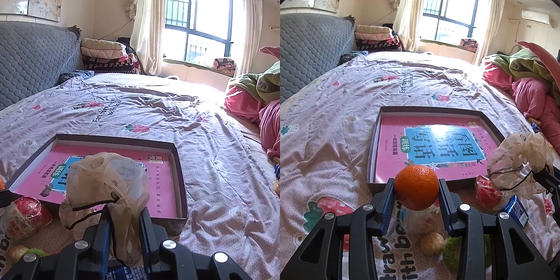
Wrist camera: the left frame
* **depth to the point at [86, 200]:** 10.1cm
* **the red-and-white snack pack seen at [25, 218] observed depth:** 16.2cm
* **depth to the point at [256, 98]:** 75.9cm
